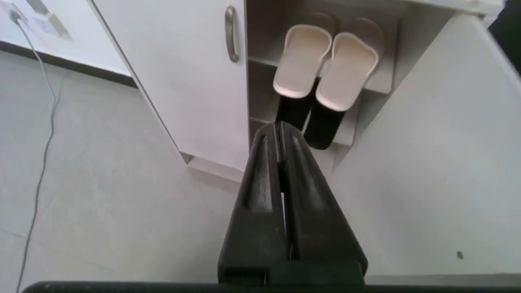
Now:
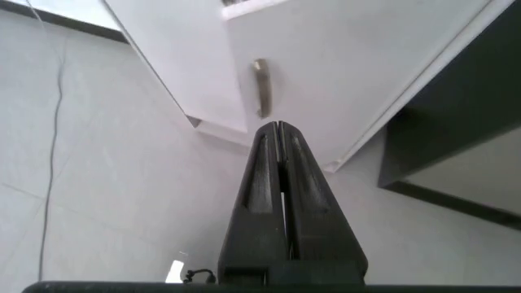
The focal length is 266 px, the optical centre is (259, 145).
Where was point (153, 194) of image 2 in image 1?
[142, 231]
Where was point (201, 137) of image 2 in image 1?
[192, 174]
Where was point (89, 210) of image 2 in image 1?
[73, 249]
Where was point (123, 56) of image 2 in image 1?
[119, 96]
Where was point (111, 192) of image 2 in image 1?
[98, 229]
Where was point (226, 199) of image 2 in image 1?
[217, 235]
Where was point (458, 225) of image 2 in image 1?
hidden
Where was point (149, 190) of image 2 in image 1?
[138, 226]
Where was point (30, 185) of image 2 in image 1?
[10, 223]
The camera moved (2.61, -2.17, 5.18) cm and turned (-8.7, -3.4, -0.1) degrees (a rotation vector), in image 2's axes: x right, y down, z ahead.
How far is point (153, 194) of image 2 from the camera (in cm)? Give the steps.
Same point in image 1: (142, 231)
Lens distortion: small
Without the rotation = (142, 231) rotated by (8.7, 3.4, 0.1) degrees = (164, 187)
Disparity in x = 164 - 153 = 11 px
Pixels from centre = 164 - 259 = -95 px
Depth = (focal length * move right - pixels from centre * move ahead) / disparity = (266 * 2.61 - (-95) * 5.18) / 11 = (694.26 - (-492.1)) / 11 = 1186.36 / 11 = 107.9 cm
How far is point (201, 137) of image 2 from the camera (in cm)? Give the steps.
Same point in image 1: (192, 174)
Lens distortion: small
Without the rotation = (192, 174) rotated by (8.7, 3.4, 0.1) degrees = (209, 133)
Disparity in x = 209 - 201 = 8 px, too small to triangulate
Depth ~ 116.5 cm
